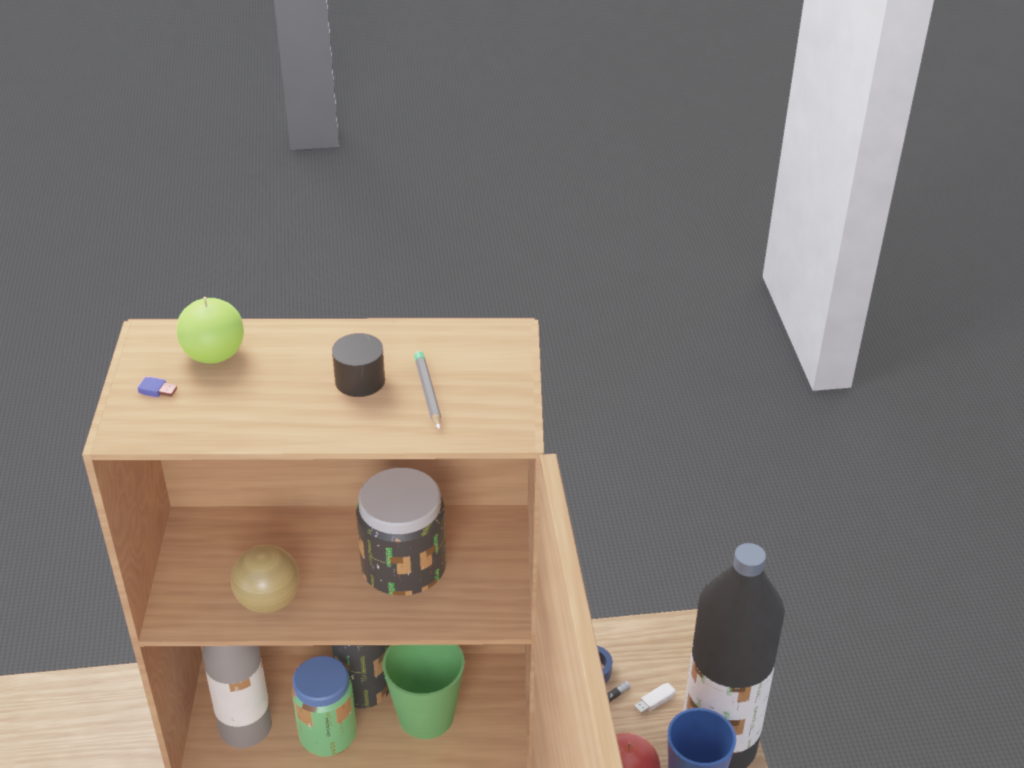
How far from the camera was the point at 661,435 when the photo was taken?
9.551 feet

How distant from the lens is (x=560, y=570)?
3.749 ft

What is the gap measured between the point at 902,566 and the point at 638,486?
52.0 centimetres

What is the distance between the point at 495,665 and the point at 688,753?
0.855ft

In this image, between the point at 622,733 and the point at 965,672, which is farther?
the point at 965,672

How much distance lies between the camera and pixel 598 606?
256.6cm

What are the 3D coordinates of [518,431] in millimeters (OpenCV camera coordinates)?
(6, 42, 1247)

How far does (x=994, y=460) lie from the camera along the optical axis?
9.387ft

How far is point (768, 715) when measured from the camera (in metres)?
2.388

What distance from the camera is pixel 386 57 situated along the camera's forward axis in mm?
4129

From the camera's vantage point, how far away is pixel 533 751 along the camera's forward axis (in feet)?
4.899

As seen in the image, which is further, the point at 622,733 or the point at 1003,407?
the point at 1003,407

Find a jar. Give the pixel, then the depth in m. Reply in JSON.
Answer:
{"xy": [324, 706], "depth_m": 1.521}

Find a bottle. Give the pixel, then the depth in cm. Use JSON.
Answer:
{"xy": [238, 693], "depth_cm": 152.7}

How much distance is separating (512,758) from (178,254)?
6.875ft

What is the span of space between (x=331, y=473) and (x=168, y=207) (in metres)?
2.207

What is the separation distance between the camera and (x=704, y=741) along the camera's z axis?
1.529 m

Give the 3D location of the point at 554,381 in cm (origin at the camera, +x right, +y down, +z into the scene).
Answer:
(9.1, -0.5, 303.8)

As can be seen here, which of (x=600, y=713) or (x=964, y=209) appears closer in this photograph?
(x=600, y=713)
